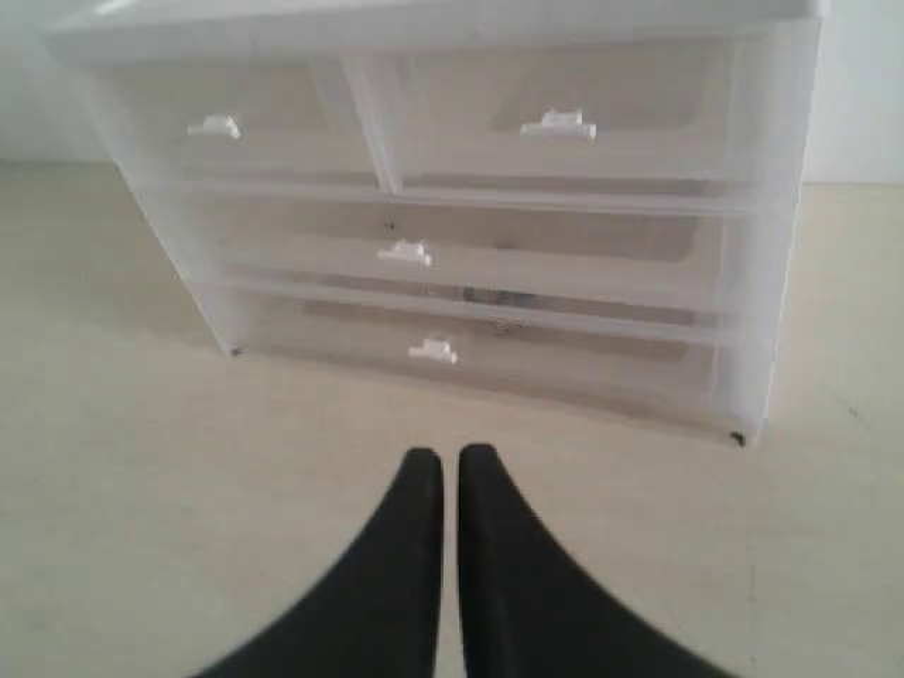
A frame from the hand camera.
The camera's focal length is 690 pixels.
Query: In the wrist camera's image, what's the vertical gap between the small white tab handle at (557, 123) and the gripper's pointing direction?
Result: 0.044 m up
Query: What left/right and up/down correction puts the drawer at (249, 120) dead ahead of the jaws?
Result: 0.098 m left, then 0.038 m up
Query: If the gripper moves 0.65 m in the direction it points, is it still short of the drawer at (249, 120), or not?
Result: no
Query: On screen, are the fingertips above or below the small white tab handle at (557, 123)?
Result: below
